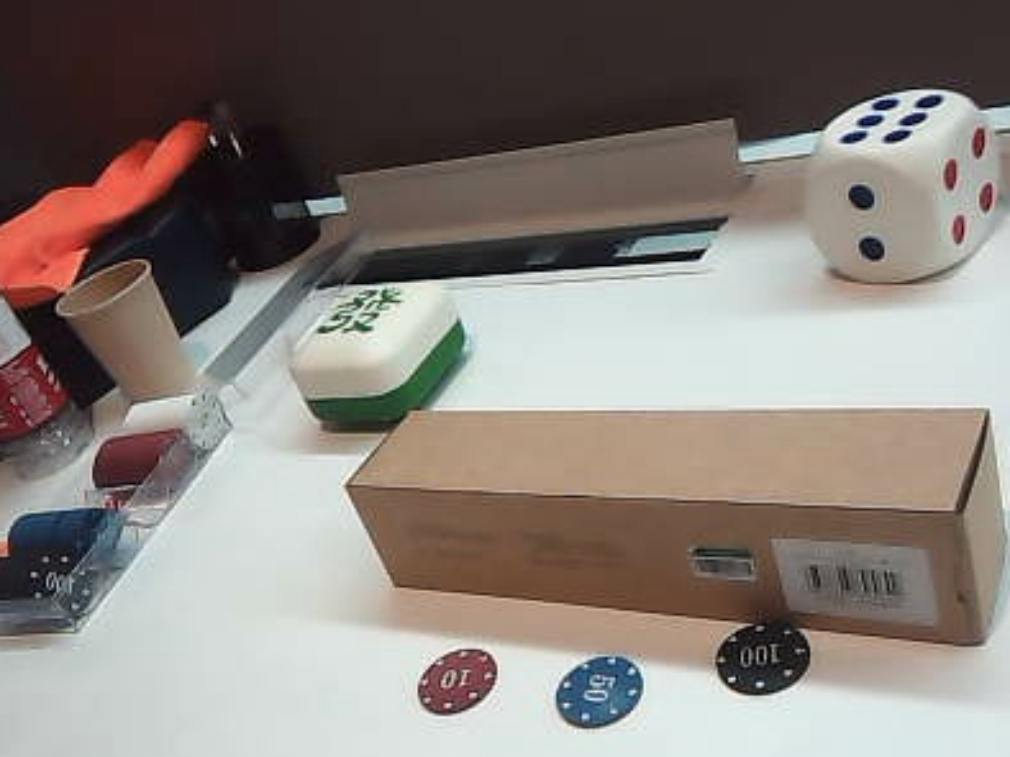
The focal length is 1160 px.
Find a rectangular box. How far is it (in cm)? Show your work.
Pixel: (688, 517)
Opposite edges: (676, 411), (676, 614)
Size in pixels = 614 − 411 = 203 px
Actual size ≈ 9.0 cm
Distance = focal length × actual size ÷ size in pixels = 1160 × 9.0 ÷ 203 = 51.4 cm
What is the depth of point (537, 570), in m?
0.549
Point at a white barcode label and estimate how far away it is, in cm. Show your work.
Pixel: (847, 581)
Opposite edges: (780, 575), (933, 588)
Size in pixels = √((933 − 780)² + (588 − 575)²) = 154 px
Actual size ≈ 5.9 cm
Distance = focal length × actual size ÷ size in pixels = 1160 × 5.9 ÷ 154 = 44.4 cm
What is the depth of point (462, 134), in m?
0.959
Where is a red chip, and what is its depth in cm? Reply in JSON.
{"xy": [460, 681], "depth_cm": 53.6}
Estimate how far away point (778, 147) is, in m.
0.846
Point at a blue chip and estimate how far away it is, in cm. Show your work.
Pixel: (603, 691)
Opposite edges: (557, 691), (642, 691)
Size in pixels = 642 − 557 = 85 px
Actual size ≈ 3.7 cm
Distance = focal length × actual size ÷ size in pixels = 1160 × 3.7 ÷ 85 = 50.5 cm
